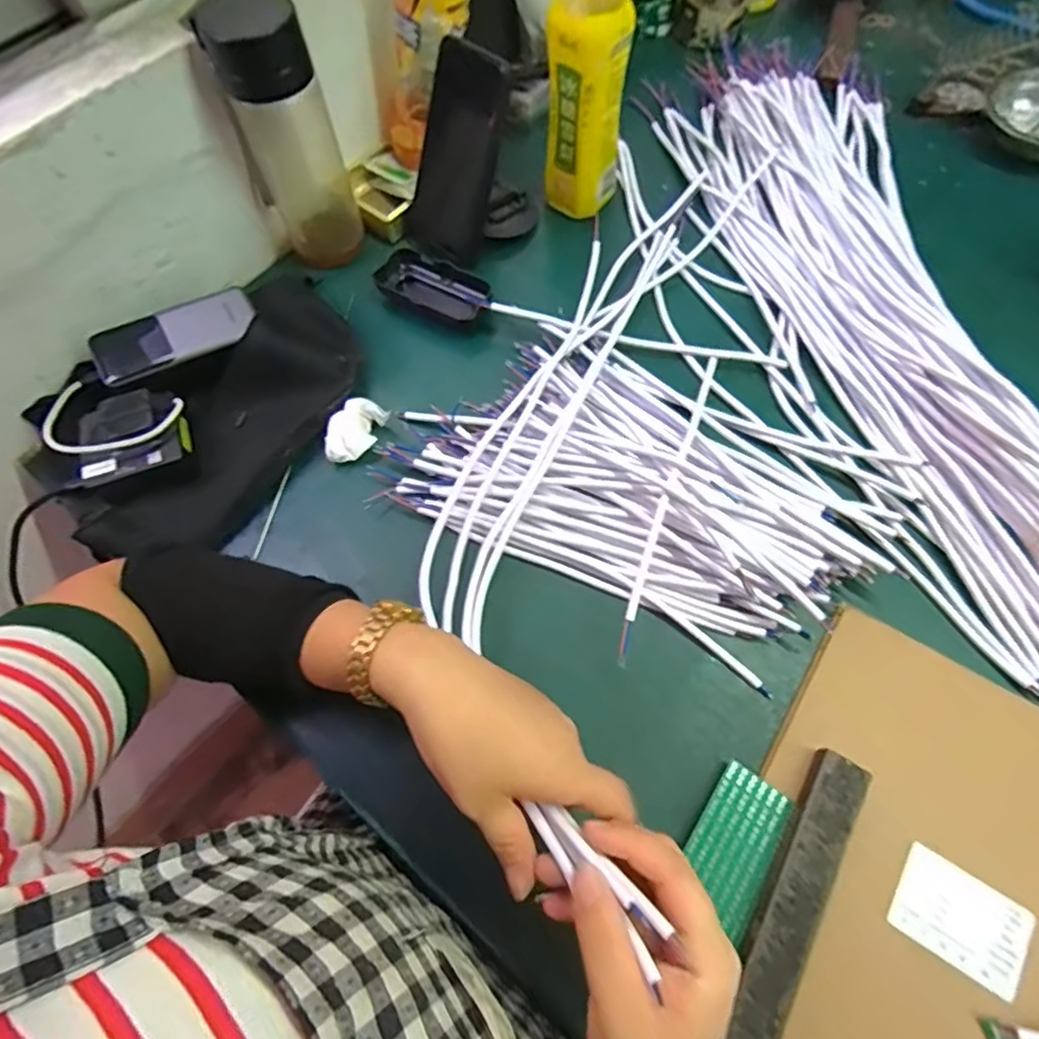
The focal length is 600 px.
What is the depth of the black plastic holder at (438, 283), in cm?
55.6
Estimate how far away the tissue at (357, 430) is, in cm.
49.5
